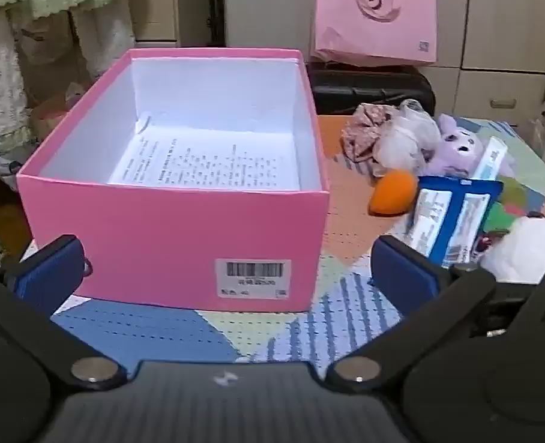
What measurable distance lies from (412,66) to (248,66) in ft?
2.629

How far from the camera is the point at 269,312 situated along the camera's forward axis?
32.9cm

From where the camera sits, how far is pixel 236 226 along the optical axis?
0.274 meters

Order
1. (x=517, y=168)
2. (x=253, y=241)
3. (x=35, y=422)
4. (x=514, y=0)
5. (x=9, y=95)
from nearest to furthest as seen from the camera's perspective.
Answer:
(x=35, y=422), (x=253, y=241), (x=517, y=168), (x=9, y=95), (x=514, y=0)

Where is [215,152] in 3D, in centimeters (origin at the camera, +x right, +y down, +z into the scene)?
(-6.5, -7.9, 50.4)

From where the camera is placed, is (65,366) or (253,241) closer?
(65,366)

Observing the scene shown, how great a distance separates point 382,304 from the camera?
0.337 meters

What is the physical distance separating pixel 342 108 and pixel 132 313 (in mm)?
850

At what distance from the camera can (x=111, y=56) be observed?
1206 millimetres

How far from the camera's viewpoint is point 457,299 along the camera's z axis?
0.088 meters

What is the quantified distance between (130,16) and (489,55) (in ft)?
3.625

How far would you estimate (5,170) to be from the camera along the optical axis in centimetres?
117.7

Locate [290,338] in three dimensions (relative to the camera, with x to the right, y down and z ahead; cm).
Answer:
(1.4, 8.3, 31.0)

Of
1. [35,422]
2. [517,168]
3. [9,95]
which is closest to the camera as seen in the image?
[35,422]

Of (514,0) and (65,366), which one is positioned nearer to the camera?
(65,366)

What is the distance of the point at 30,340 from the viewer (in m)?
0.068

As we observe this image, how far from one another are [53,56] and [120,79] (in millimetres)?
1038

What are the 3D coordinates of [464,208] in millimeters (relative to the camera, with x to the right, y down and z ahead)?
(166, -5, 363)

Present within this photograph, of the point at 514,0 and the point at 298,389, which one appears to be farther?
the point at 514,0

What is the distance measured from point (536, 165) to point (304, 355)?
0.402 meters

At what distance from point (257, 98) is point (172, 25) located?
898 mm

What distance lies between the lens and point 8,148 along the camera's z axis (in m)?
0.914

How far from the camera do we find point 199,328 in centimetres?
31.3
